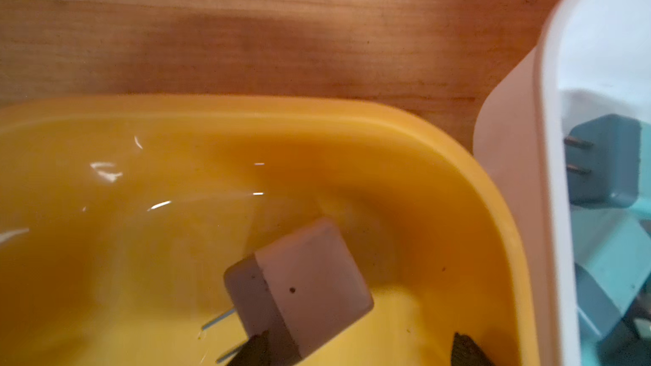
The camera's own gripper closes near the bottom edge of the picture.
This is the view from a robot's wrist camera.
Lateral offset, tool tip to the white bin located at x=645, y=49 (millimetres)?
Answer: Right: 136 mm
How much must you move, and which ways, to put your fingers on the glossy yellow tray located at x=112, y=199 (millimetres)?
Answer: Left: 92 mm, up: 36 mm, forward: 31 mm
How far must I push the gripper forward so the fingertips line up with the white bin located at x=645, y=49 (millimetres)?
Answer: 84 mm
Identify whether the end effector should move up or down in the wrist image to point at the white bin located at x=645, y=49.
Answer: Up
